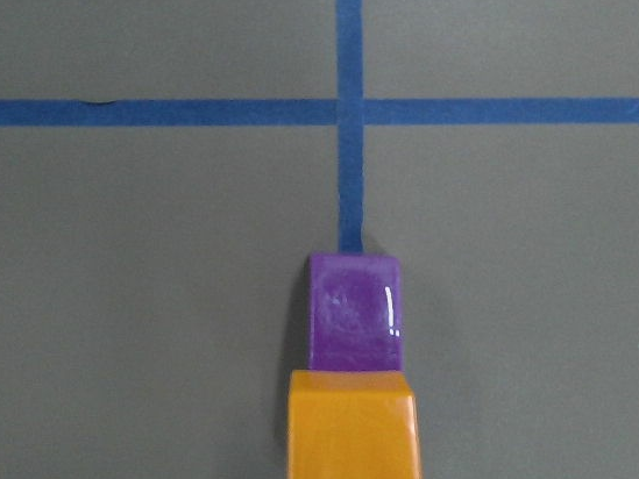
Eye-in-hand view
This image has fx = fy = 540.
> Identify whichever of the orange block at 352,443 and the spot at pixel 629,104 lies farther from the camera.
The spot at pixel 629,104.
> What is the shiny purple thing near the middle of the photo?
It looks like a glossy, rectangular plastic block.
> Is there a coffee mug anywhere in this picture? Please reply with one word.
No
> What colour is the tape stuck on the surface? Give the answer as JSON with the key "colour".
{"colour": "blue"}
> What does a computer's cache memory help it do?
Access frequently used data faster
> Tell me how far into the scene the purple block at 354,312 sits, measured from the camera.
0.193 m.
